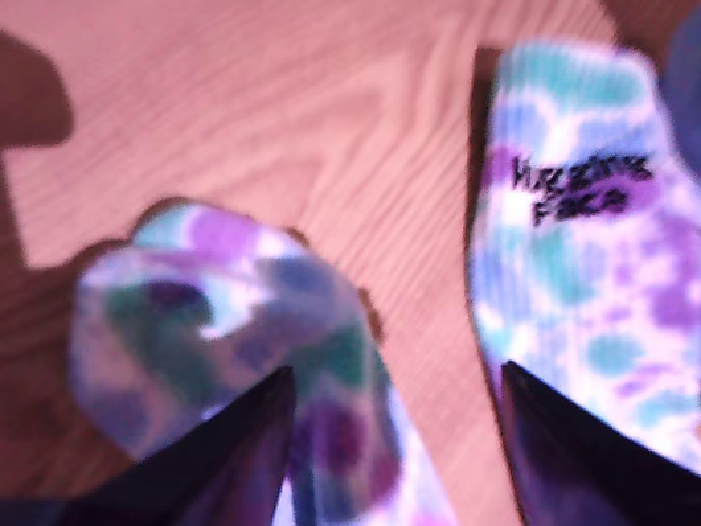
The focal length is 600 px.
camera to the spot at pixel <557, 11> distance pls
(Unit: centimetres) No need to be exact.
25 cm

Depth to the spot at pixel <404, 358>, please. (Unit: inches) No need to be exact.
8 in

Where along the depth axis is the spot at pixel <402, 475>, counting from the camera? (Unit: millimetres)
157 mm

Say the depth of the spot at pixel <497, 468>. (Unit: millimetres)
206 mm

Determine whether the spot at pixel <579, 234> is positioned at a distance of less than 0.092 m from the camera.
No

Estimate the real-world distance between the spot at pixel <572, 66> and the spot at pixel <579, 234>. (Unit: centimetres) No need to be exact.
6 cm

